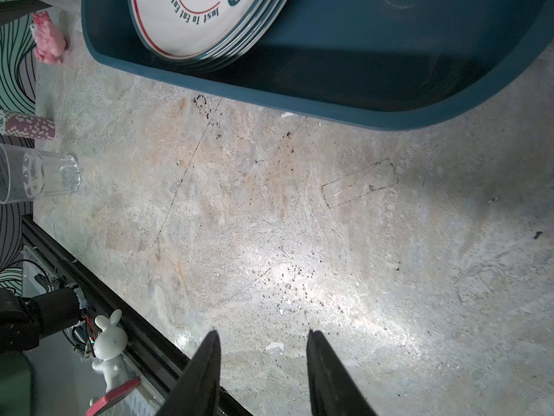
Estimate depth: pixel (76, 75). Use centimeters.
38.3 centimeters.

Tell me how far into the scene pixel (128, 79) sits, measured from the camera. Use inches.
12.5 inches.

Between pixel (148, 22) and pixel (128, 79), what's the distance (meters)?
0.114 meters.

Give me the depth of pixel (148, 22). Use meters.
0.233 meters.

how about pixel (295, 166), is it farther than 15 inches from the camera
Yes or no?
No.

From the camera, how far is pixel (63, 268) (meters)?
0.434 meters.

